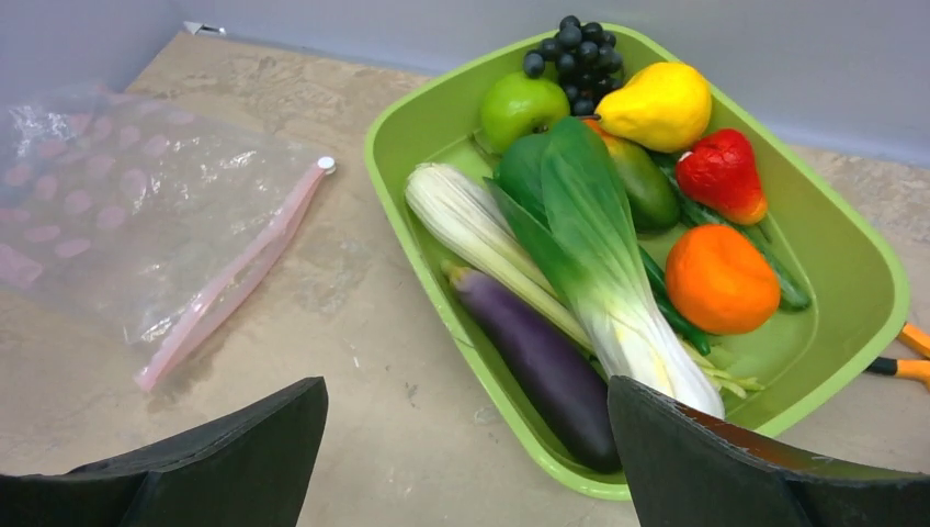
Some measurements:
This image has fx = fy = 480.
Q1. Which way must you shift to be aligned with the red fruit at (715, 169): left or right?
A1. right

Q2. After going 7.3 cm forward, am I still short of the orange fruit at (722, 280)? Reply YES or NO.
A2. YES

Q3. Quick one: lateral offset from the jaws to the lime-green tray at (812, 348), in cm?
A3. right 24.9 cm

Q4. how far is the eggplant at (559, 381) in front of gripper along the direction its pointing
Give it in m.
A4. 0.101 m

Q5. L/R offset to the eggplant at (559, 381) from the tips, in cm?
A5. right 6.1 cm

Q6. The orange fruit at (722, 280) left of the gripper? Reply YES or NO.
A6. NO

